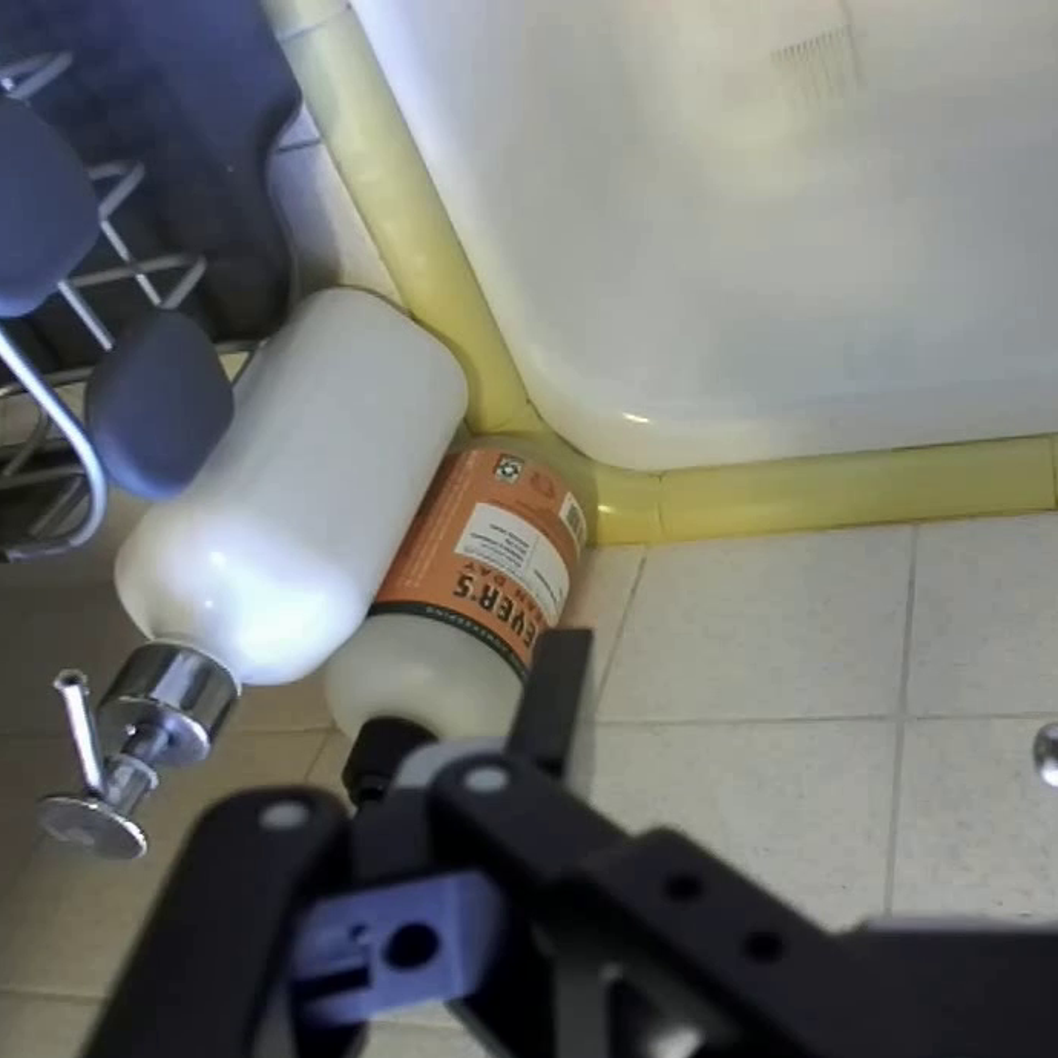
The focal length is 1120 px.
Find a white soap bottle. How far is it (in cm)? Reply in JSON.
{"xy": [252, 561], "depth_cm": 31.9}
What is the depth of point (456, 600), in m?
0.366
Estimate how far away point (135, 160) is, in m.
0.343
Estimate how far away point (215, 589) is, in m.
0.317
